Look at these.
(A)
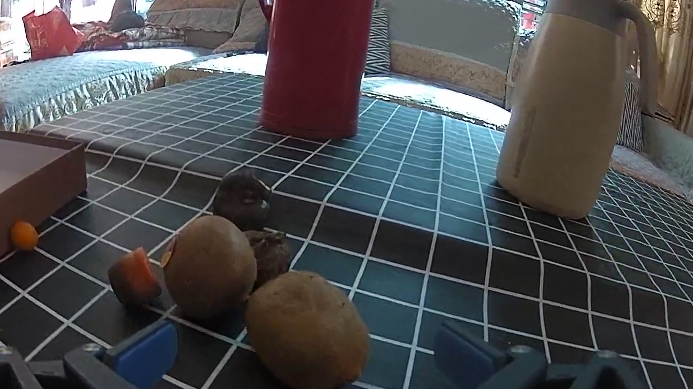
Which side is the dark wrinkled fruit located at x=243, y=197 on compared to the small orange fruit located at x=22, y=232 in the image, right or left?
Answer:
right
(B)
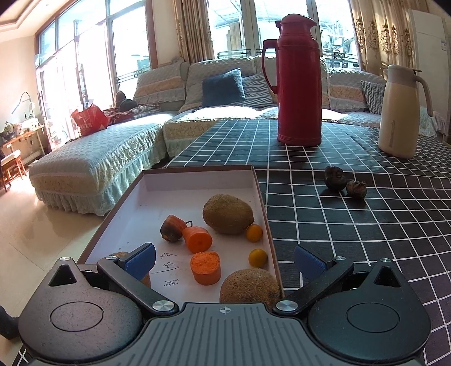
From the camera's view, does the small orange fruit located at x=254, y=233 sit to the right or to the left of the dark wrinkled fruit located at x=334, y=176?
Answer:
left
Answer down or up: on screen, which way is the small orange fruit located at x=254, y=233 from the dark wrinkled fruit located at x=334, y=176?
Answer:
down
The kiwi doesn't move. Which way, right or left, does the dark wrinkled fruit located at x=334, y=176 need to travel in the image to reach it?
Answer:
left
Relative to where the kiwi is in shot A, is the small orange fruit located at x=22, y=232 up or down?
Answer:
up
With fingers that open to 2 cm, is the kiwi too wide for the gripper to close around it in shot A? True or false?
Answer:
True.
